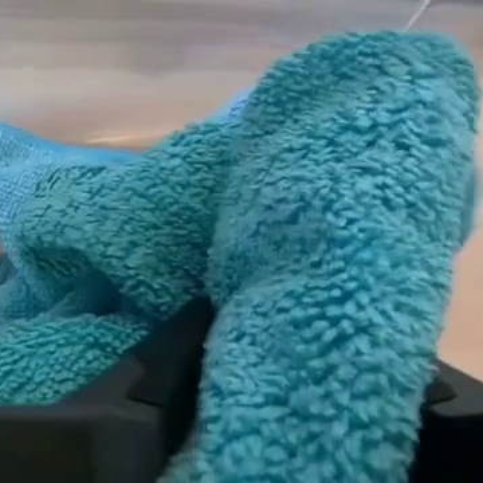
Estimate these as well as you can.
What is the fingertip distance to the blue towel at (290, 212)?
Estimated at 46 millimeters.

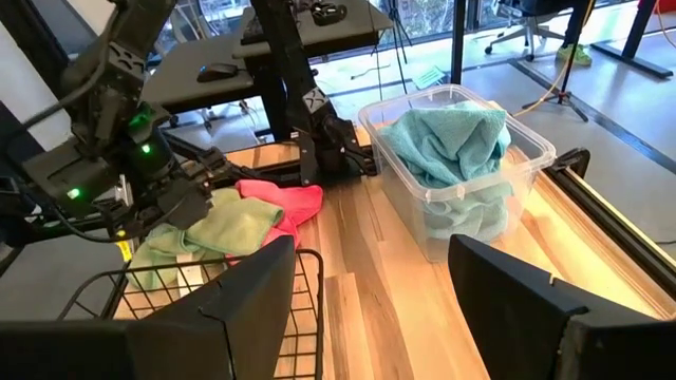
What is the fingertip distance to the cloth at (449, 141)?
Estimated at 360 millimeters.

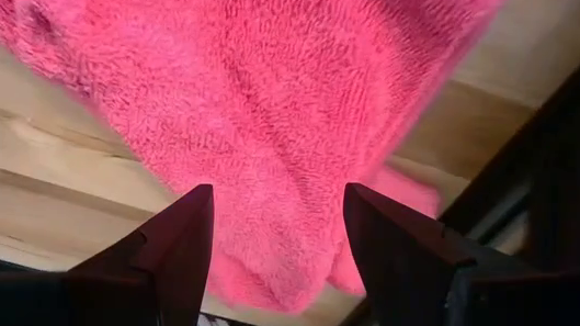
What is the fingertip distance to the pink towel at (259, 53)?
Estimated at 54 millimeters.

